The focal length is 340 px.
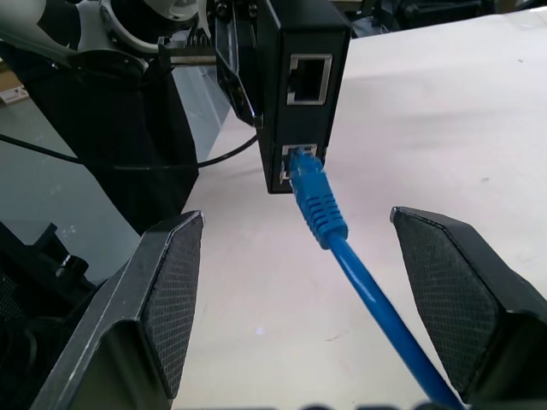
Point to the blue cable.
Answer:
(335, 238)

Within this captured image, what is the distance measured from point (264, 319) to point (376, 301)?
133mm

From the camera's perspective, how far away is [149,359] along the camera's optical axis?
0.062 metres

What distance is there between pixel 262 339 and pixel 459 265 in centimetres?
13.7

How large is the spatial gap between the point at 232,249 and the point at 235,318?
5.6 cm

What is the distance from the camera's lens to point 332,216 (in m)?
0.096

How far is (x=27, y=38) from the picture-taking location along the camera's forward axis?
0.812 feet

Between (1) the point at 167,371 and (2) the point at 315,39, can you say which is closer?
(1) the point at 167,371

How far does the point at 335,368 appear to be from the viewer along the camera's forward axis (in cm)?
16.1

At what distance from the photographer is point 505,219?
0.204 metres

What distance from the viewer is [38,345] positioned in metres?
0.322

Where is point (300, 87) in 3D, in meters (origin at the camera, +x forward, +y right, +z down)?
(0.106, 0.010, -0.037)

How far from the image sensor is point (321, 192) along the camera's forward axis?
0.339ft

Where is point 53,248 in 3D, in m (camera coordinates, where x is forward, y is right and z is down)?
(0.601, -0.388, 0.080)

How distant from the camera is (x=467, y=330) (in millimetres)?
68

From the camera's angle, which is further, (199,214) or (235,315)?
(235,315)

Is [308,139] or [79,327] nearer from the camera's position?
[79,327]

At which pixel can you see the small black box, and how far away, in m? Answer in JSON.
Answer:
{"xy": [301, 84], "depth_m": 0.105}

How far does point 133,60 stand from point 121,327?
0.289 meters
